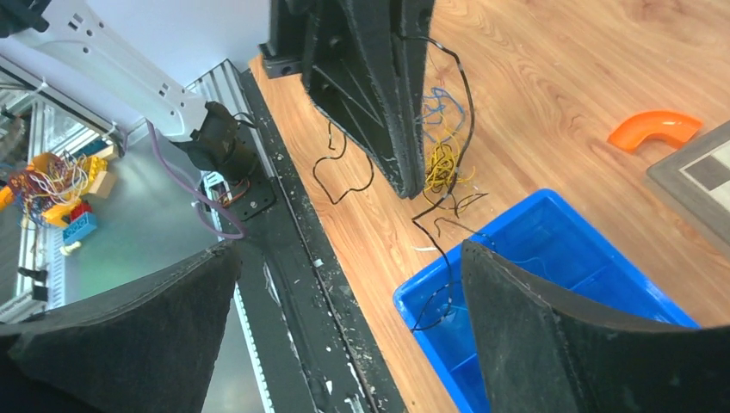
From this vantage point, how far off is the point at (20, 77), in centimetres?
65.3
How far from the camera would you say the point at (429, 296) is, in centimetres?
40.9
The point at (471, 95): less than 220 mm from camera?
no
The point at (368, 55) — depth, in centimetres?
15.1
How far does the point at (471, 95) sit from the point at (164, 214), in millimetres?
571
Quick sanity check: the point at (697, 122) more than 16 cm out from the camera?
yes
